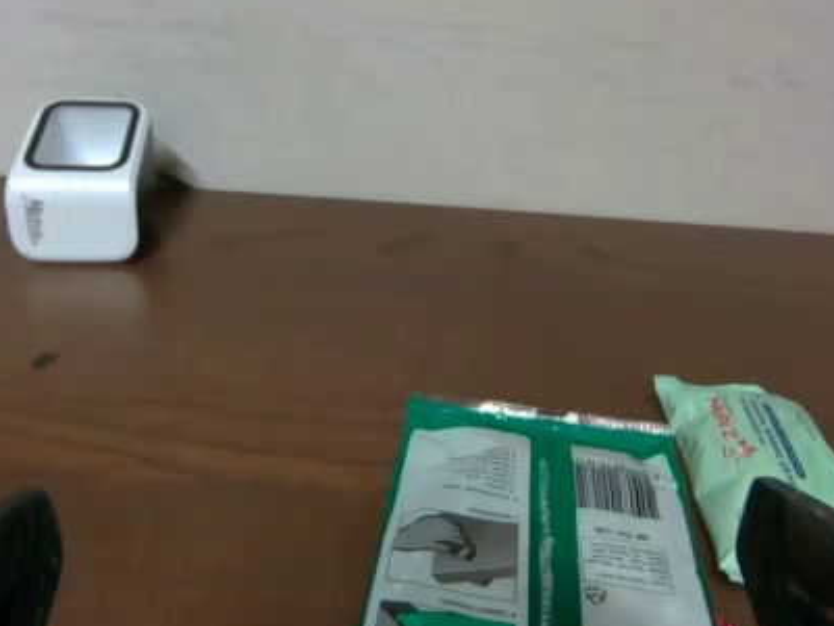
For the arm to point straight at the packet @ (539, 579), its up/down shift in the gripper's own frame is 14 centimeters down.
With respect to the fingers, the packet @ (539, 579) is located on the right.
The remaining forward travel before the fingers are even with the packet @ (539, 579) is 12 centimeters.
